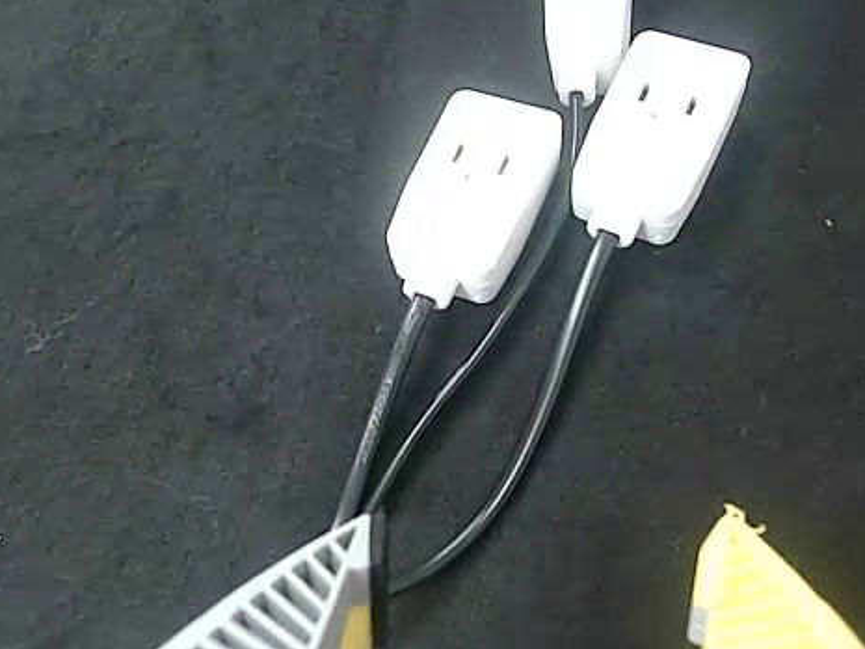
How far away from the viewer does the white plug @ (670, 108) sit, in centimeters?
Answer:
Somewhere near 20.0 cm.
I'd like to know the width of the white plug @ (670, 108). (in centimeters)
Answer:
2.9 cm wide.
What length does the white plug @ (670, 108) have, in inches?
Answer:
Probably 2.1 in.
